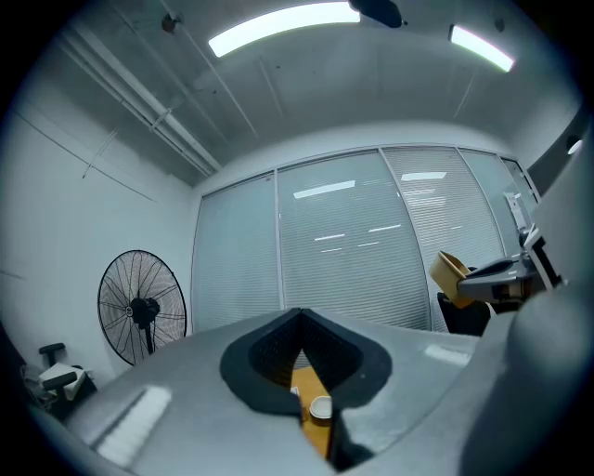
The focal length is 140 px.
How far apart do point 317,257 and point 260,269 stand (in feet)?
1.52

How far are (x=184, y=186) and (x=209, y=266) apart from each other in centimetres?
119.3

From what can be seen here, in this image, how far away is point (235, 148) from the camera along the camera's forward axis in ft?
5.30

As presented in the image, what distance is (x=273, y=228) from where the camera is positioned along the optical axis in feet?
3.77

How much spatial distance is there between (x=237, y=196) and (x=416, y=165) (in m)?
1.79

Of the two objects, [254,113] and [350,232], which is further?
[254,113]

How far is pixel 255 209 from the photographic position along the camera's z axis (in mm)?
1251

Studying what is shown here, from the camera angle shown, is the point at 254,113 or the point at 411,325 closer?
the point at 411,325

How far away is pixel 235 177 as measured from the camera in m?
1.44

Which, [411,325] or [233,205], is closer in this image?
[411,325]

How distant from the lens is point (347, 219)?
3.351 ft

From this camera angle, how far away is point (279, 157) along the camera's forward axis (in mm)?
1350

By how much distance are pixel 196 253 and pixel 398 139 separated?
8.022 ft

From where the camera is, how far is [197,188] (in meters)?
1.61

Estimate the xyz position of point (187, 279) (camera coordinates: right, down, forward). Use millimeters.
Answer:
(-1204, 423, 1239)

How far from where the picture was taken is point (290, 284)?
996mm

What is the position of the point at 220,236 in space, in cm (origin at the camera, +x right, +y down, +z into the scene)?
(-78.1, -3.3, 128.0)
